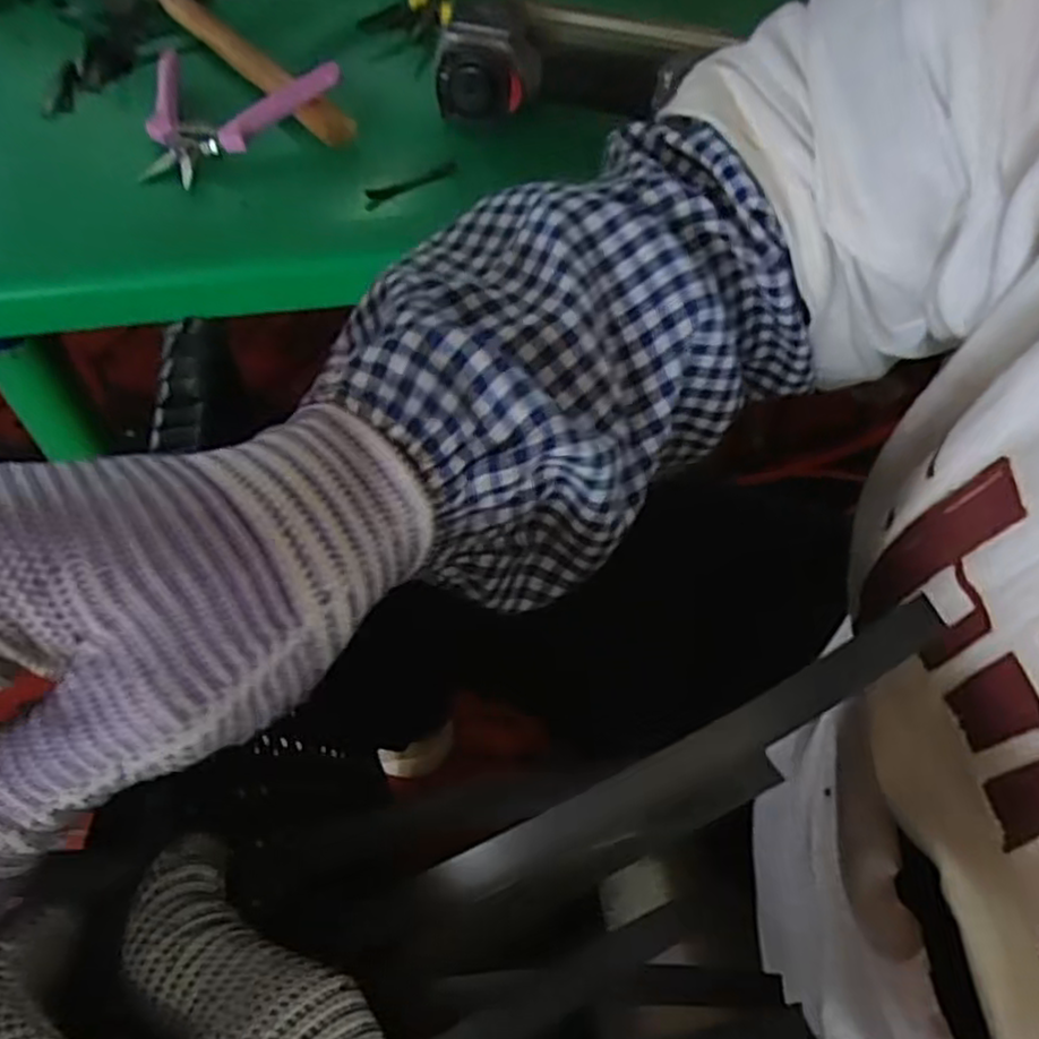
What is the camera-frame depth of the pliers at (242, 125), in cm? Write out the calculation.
Opposite edges: (155, 79), (341, 79)
Real size parallel to the image plane ~ 13.0 cm
Size in pixels = 341 - 155 = 186 px
Focal length ~ 820 px
Depth = focal length * real size / size in pixels = 820 * 13.0 / 186 = 57.3 cm
